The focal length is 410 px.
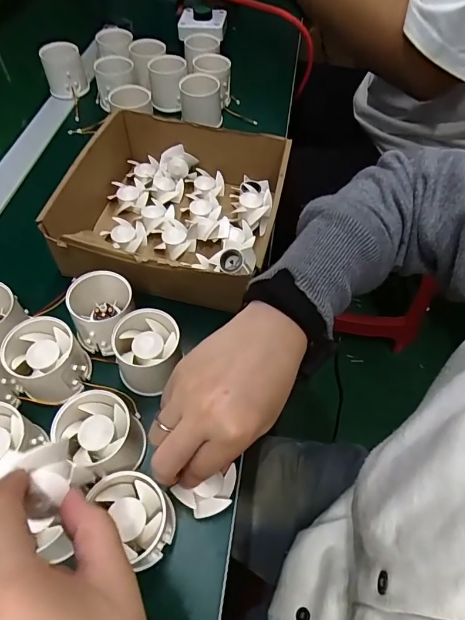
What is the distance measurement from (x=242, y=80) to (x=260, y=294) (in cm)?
66.7

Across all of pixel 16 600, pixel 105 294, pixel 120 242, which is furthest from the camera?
pixel 120 242

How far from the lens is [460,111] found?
65.0 centimetres

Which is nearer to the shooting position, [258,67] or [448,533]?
[448,533]

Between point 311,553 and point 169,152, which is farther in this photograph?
point 169,152

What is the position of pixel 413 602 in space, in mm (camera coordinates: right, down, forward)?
(93, 150, 212)

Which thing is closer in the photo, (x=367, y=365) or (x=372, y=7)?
(x=372, y=7)

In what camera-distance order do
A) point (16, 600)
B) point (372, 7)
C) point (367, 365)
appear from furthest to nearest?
point (367, 365)
point (372, 7)
point (16, 600)

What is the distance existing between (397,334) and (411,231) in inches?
35.20

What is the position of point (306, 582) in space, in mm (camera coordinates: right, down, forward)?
(68, 250, 378)

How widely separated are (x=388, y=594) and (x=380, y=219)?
240 millimetres

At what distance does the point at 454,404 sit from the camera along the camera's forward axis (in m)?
0.267

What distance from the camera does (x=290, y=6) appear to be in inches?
27.08

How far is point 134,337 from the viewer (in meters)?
0.329

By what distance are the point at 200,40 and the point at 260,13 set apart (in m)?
0.181

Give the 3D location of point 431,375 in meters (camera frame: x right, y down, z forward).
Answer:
(0.566, 0.186, 1.172)

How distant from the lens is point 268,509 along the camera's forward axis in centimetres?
47.6

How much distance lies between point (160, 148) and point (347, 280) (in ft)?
0.981

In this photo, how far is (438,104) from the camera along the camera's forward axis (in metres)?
0.650

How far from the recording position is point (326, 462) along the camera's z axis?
1.614ft

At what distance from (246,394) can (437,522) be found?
11.9 centimetres

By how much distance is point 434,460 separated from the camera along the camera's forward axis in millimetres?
237

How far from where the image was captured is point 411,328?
1.117m
